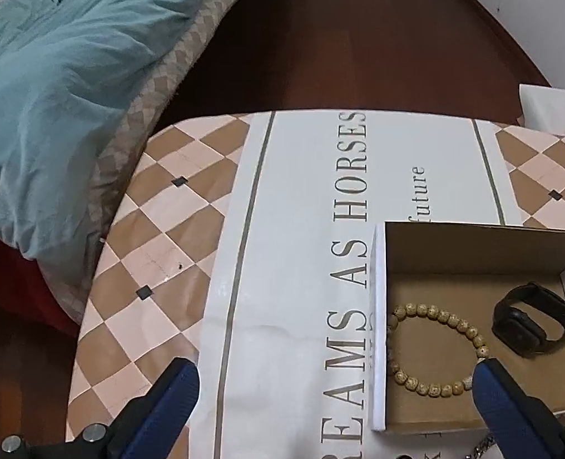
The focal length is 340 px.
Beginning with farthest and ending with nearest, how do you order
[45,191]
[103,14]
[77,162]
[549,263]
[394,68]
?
[394,68]
[103,14]
[77,162]
[45,191]
[549,263]

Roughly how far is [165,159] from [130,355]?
0.206 meters

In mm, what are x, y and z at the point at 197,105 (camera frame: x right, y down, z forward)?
(-312, -439, 1137)

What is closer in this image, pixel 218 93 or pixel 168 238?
pixel 168 238

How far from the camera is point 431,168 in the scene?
0.296 meters

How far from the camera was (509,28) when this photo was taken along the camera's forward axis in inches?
42.92

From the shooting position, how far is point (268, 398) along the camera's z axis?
215mm

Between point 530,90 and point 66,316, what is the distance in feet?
3.695

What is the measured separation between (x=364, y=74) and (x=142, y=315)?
44.08 inches

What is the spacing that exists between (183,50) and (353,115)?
386mm

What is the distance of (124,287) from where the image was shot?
28.0 centimetres

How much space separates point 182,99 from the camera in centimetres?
117.9

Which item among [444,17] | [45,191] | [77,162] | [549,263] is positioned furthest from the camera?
[444,17]

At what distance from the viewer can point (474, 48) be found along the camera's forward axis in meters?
1.172

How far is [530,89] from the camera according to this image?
0.691 m

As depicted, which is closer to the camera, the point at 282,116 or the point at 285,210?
the point at 285,210

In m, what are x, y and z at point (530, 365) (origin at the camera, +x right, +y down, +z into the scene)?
(0.180, 0.098, 0.187)

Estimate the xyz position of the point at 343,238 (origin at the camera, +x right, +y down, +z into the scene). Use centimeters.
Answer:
(4.9, 0.7, 27.1)

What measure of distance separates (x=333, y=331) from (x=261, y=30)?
5.113ft

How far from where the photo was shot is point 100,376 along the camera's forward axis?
24.1 cm

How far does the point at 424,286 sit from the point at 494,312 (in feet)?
0.188

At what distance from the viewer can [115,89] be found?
15.22 inches

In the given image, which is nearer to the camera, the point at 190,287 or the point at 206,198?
the point at 190,287
